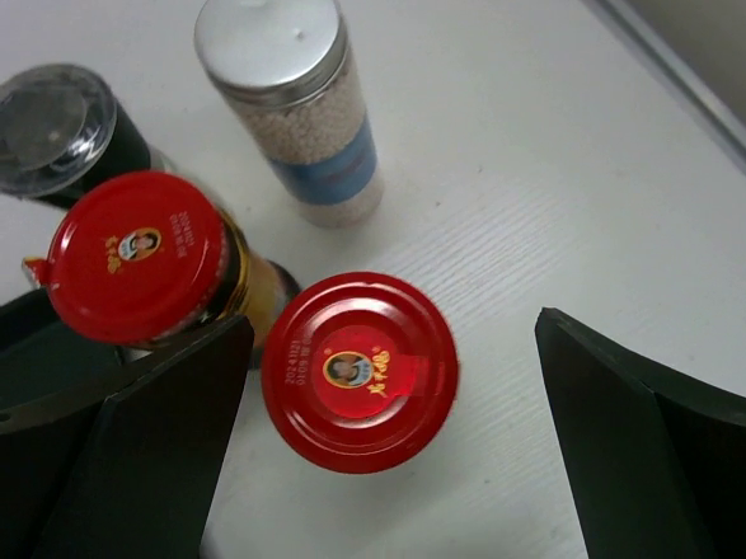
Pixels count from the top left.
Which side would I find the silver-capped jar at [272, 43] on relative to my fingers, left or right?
left

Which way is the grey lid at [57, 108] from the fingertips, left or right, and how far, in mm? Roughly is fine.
140 to the left

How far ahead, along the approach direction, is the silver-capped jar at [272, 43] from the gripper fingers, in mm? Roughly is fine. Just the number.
100

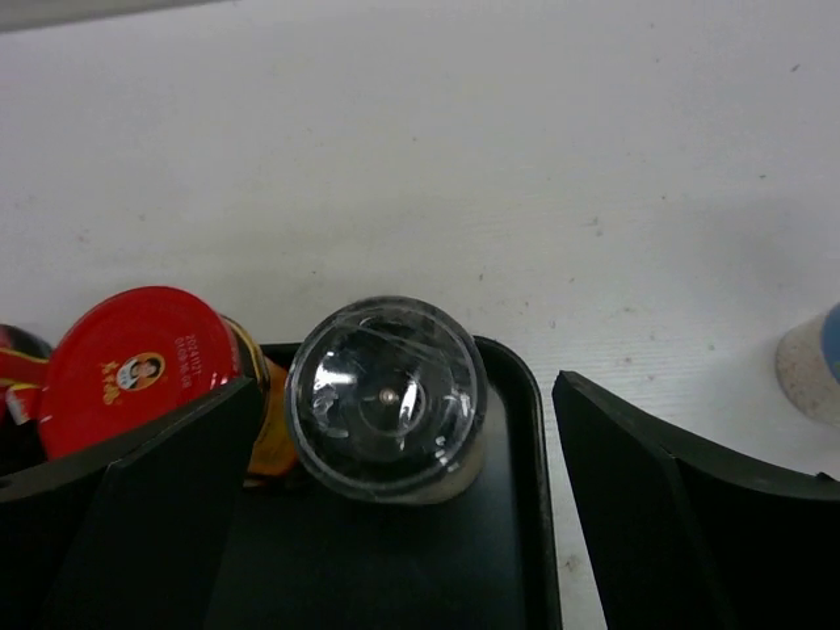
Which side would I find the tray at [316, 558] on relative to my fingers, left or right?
left

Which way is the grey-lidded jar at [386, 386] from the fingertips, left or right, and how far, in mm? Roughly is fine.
6 to the left

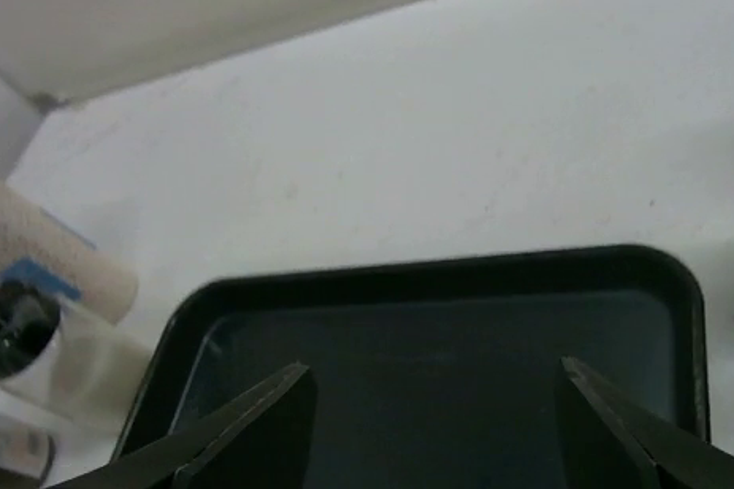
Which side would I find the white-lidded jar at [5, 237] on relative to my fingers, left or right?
left

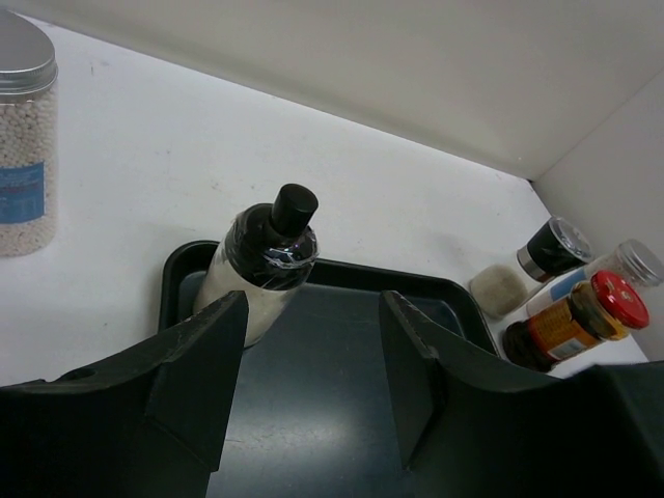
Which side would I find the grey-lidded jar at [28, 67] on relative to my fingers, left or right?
left

